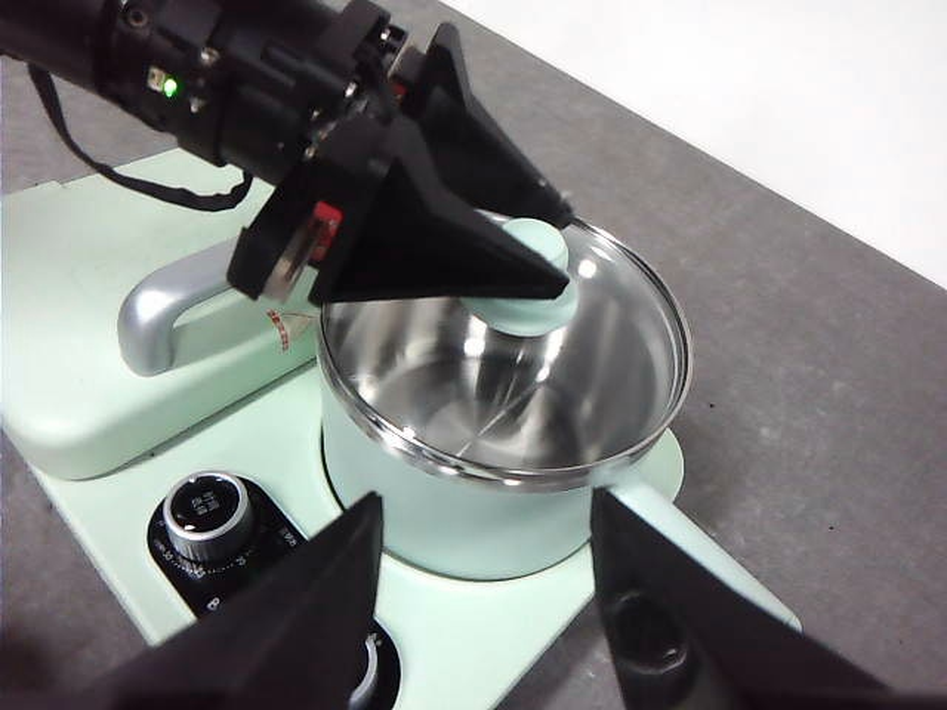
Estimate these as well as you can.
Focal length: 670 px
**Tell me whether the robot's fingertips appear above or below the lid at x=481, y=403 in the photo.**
below

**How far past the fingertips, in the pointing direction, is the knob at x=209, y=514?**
13.0 centimeters

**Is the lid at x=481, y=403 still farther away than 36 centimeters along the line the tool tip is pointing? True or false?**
false

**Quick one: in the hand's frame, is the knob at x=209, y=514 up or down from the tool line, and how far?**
down 9.0 centimeters

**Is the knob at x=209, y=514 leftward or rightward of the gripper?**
left

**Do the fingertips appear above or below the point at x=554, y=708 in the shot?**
above

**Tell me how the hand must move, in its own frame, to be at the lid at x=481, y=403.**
left 0.2 centimeters, down 6.7 centimeters, forward 18.7 centimeters

